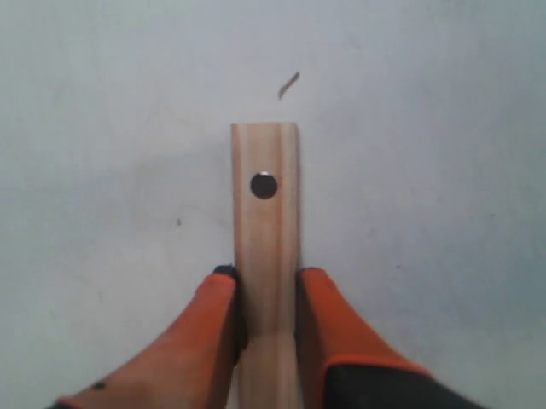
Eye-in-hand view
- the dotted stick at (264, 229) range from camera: 4.6 inches
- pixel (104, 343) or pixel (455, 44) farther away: Pixel (104, 343)
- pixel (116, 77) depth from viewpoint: 4.9 inches
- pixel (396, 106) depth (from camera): 4.6 inches
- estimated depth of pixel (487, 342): 5.0 inches
